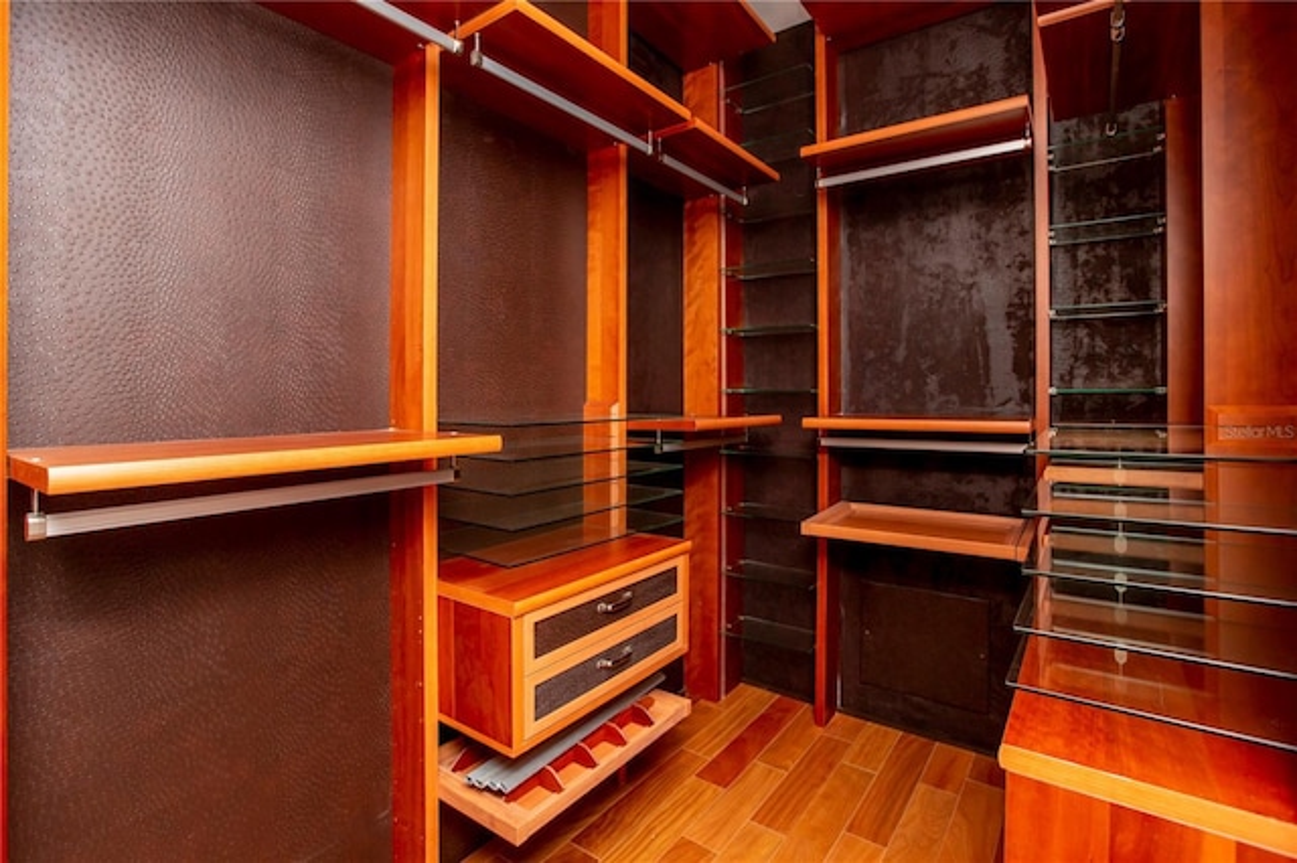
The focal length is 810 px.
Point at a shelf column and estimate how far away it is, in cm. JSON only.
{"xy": [708, 404], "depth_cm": 280.6}
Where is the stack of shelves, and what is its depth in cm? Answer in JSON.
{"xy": [771, 383], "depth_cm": 289.1}
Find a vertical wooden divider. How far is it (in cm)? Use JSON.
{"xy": [414, 418], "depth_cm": 168.8}
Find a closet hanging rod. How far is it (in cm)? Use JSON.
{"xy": [215, 505], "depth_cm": 131.6}
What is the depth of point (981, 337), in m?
2.476
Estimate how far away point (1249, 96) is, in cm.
160.6
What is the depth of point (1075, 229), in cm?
225.6
